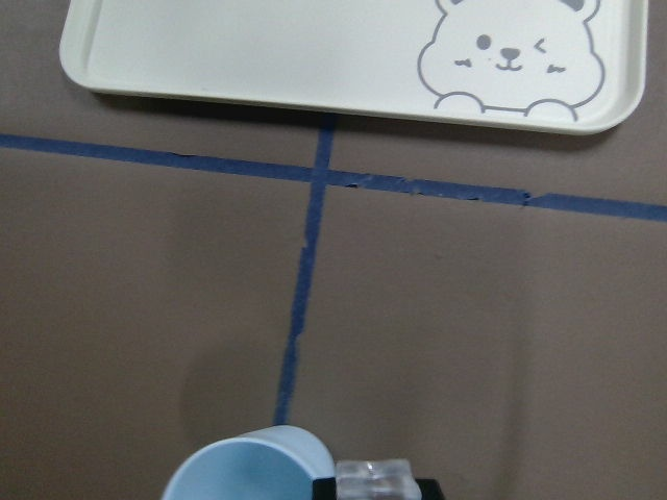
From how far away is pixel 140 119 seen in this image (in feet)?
1.088

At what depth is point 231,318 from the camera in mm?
301

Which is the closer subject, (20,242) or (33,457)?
(33,457)

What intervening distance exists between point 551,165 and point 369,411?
0.602ft

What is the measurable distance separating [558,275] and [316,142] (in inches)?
6.63

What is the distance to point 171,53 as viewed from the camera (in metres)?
0.336

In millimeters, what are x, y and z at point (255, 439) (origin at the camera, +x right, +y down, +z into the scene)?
(-34, 83, 209)

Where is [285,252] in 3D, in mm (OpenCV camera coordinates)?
(-31, 3, 303)

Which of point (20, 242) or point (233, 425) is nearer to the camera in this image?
point (233, 425)

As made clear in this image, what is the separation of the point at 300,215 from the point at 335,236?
0.087ft

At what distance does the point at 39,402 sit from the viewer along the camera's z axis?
30.8 cm

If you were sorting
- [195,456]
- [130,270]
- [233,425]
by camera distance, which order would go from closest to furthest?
[195,456] < [233,425] < [130,270]

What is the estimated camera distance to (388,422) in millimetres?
279

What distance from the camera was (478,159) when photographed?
11.70 inches

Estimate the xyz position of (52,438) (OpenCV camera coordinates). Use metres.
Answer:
(-0.178, 0.120, 0.303)

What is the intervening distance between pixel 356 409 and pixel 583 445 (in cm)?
12.6

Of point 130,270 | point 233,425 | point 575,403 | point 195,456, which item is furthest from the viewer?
point 130,270

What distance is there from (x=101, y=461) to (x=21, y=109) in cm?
25.0

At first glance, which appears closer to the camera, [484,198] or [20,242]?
[484,198]

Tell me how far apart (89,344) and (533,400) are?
0.274 metres

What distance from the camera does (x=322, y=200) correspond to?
30.6 centimetres

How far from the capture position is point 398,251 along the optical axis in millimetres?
294

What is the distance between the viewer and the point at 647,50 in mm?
296
